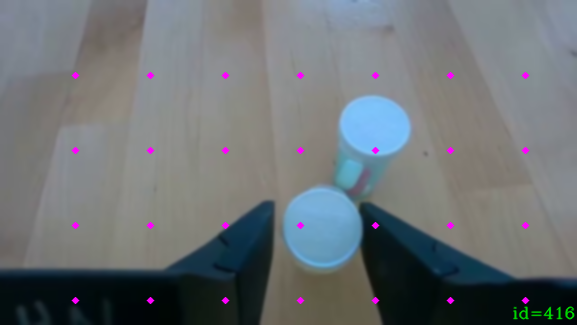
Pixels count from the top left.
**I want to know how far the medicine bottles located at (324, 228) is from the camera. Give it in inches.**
3.8 inches

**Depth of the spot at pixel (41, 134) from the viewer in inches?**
7.6 inches

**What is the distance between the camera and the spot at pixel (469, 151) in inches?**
6.7 inches

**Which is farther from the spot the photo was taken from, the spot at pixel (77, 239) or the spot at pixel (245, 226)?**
the spot at pixel (77, 239)

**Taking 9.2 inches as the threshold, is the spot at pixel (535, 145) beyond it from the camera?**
no

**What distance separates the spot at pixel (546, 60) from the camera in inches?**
7.7 inches

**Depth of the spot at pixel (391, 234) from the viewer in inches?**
3.0 inches

